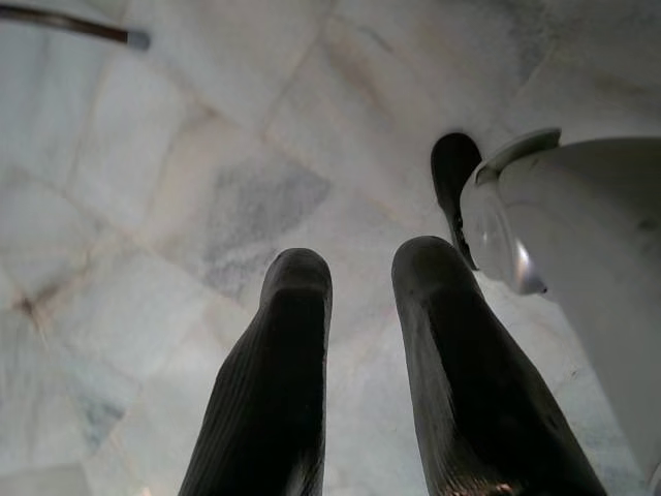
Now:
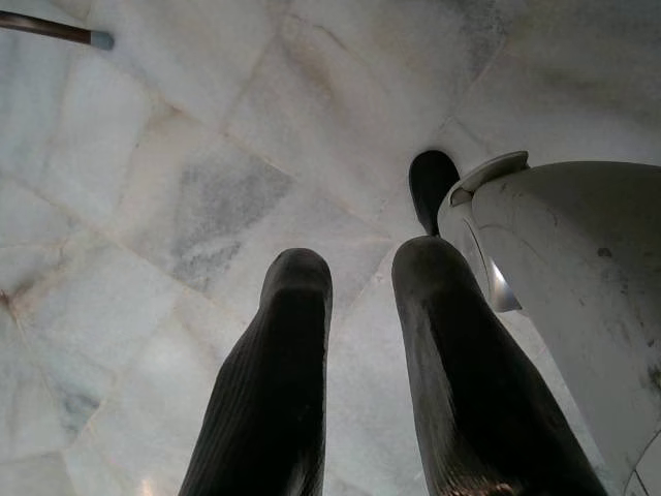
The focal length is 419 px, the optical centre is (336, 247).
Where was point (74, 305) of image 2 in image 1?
[100, 312]
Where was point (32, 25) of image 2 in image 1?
[67, 24]
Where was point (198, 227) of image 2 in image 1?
[233, 233]
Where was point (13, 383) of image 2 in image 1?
[34, 392]
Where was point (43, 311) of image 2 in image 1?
[67, 318]
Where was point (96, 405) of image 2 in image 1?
[120, 416]
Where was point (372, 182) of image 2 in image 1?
[415, 188]
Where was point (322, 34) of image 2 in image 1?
[367, 37]
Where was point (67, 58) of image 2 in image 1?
[100, 58]
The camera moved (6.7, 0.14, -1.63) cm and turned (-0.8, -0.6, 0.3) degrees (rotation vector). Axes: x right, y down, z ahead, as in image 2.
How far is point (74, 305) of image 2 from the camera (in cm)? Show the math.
In image 1: (100, 312)
Lens distortion: small
Without the rotation = (100, 312) rotated by (0.8, 0.6, -0.3) degrees = (107, 307)
Parallax in x = 107 − 74 = 33 px
Pixels from centre = 107 − 336 = -229 px
Depth = (focal length × move right − pixels from centre × move ahead) / parallax = (419 × 6.7 − (-229) × (-1.63)) / 33 = (2807.3 − 373.27) / 33 = 2434.03 / 33 = 73.8 cm
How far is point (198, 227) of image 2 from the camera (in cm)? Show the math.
In image 1: (233, 233)
Lens distortion: small
Without the rotation = (233, 233) rotated by (0.8, 0.6, -0.3) degrees = (237, 228)
Parallax in x = 237 − 198 = 39 px
Pixels from centre = 237 − 336 = -99 px
Depth = (focal length × move right − pixels from centre × move ahead) / parallax = (419 × 6.7 − (-99) × (-1.63)) / 39 = (2807.3 − 161.37) / 39 = 2645.93 / 39 = 67.8 cm
